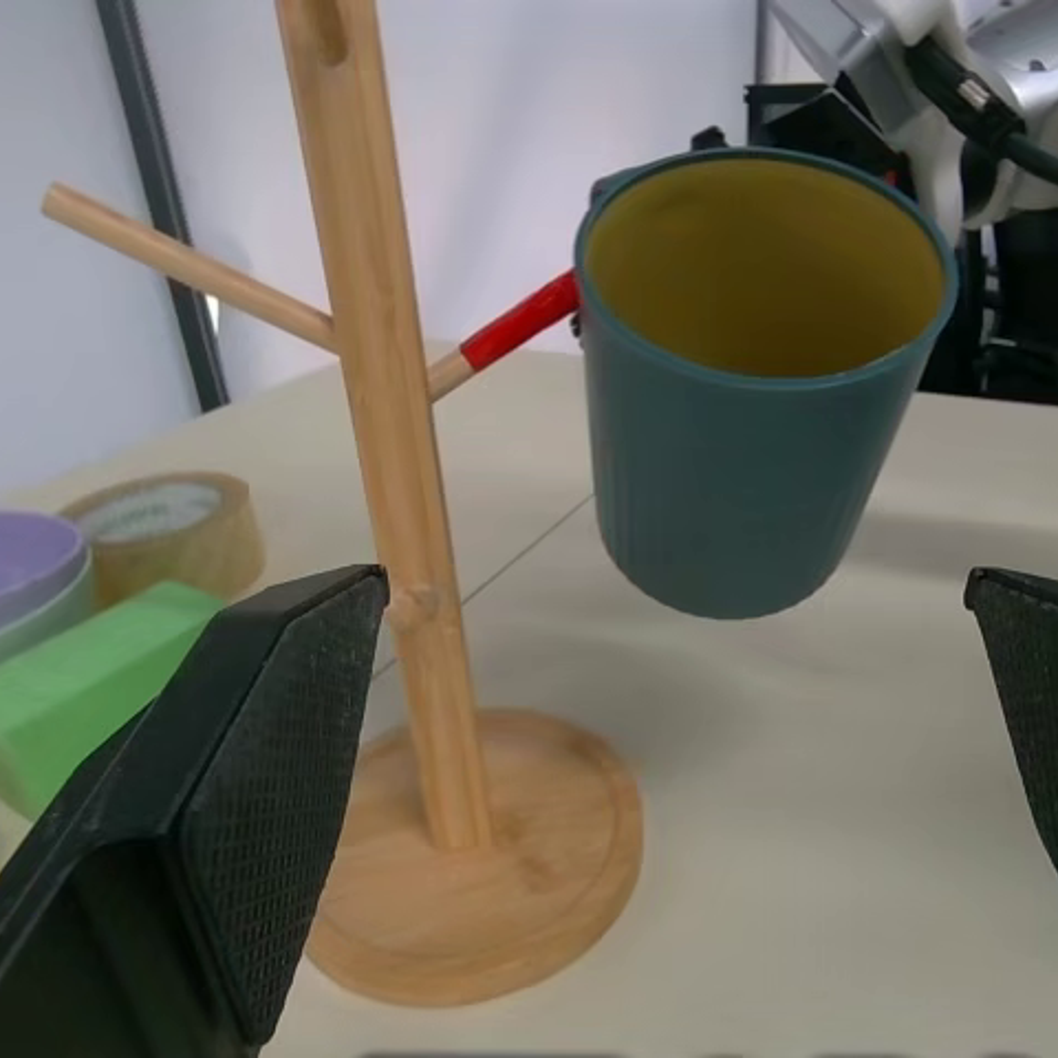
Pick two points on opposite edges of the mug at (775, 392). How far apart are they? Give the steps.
Actual span ≈ 12.2 cm
Endpoints: (755, 149), (793, 604)
Span in the image = sqrt((793 - 755)^2 + (604 - 149)^2) = 457 px
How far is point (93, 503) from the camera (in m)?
0.479
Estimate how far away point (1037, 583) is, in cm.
9.3
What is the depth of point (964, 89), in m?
0.226
